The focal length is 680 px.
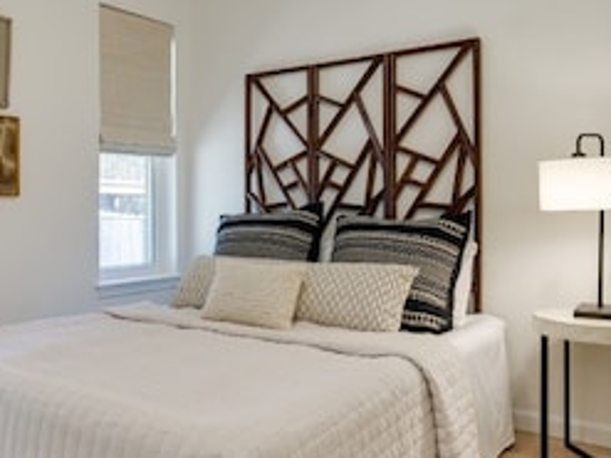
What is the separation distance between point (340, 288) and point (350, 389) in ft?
3.10

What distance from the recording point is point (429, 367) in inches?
89.9

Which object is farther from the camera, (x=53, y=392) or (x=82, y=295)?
(x=82, y=295)

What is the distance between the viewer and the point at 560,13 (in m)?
3.08

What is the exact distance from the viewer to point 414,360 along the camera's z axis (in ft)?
7.52

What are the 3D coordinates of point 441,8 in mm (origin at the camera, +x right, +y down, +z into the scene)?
(651, -1082, 3356)

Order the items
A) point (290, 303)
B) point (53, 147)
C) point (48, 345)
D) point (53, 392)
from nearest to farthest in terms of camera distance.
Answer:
point (53, 392), point (48, 345), point (290, 303), point (53, 147)

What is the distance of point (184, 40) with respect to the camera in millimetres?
4167

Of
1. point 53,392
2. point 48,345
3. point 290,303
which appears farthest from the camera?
point 290,303

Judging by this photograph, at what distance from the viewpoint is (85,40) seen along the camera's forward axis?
11.6 ft

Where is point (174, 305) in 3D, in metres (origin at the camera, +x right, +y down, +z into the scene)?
(-0.63, 0.36, 3.22)

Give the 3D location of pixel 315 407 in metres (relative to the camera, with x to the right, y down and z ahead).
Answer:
(0.02, 0.44, 1.76)

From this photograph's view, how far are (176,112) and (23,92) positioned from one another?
1.11 m

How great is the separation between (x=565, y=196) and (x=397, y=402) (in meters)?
1.14

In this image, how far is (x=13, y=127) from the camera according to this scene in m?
3.17

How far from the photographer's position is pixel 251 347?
7.81 feet

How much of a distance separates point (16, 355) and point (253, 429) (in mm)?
931

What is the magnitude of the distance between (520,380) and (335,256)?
3.28ft

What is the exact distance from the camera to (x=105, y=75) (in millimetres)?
3668

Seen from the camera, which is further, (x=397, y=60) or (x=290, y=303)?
(x=397, y=60)

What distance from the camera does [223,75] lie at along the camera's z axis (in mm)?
4067

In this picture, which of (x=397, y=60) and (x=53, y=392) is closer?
(x=53, y=392)

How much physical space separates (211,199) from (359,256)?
4.46 feet
